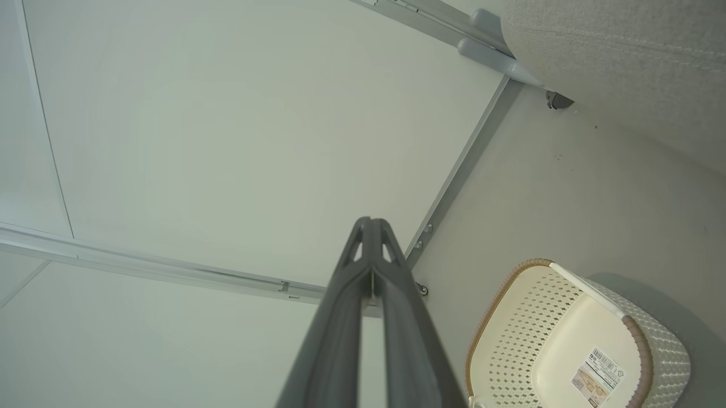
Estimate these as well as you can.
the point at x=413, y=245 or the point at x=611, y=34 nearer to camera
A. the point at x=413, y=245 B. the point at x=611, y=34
B.
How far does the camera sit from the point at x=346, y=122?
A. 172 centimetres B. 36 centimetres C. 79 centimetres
C.
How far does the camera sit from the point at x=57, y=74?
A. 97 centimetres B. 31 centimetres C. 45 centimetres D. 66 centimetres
D.
